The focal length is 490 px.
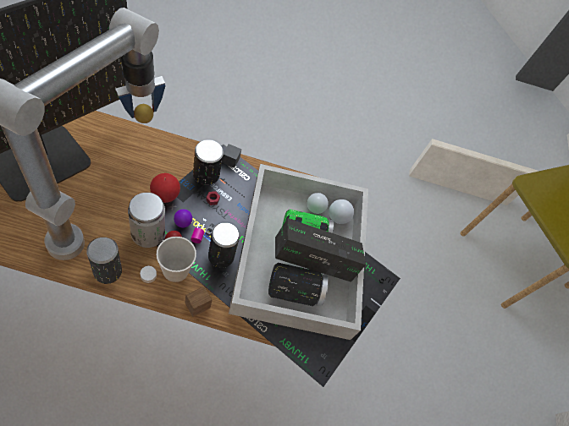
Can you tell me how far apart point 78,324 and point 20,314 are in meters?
0.218

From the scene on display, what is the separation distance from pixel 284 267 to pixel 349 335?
222mm

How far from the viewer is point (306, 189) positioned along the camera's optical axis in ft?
4.491

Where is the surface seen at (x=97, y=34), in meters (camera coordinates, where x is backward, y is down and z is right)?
(-1.095, -0.403, -0.420)

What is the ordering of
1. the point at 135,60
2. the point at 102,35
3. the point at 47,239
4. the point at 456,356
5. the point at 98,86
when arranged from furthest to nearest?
the point at 456,356, the point at 98,86, the point at 47,239, the point at 135,60, the point at 102,35

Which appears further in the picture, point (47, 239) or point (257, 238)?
point (257, 238)

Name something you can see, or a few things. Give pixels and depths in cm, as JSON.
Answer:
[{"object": "cap", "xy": [148, 274], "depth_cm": 116.3}, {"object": "box", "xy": [319, 250], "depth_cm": 114.4}, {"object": "block", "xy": [231, 155], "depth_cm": 135.8}]

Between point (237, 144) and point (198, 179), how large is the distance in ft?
3.862

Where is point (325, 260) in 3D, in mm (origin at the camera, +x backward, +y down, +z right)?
(-1168, 112, 96)

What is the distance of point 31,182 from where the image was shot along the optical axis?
0.901m

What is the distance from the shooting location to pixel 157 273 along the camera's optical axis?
1.186 metres

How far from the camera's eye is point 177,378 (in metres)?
1.847

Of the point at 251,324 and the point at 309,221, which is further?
the point at 309,221

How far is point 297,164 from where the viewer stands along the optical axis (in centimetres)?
248.3

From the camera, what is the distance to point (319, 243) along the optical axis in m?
1.160

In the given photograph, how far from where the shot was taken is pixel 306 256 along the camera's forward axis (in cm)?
115.7

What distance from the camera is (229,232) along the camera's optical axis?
1143 millimetres

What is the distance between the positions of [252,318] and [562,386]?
1.667 metres
